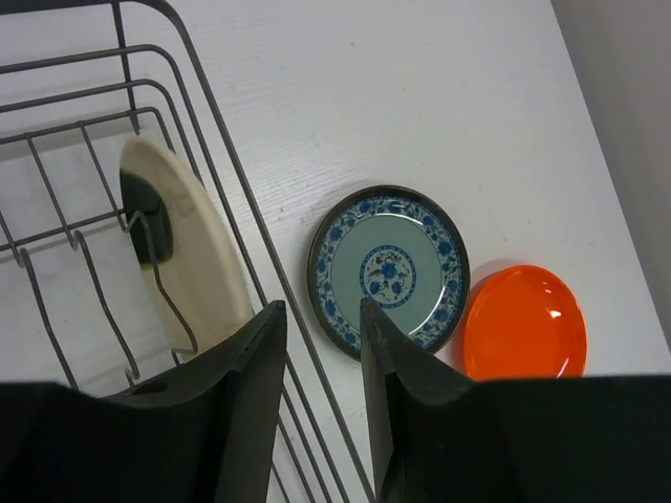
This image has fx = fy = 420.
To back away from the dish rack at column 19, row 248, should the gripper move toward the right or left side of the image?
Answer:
right
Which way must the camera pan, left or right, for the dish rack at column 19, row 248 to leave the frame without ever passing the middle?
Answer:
right
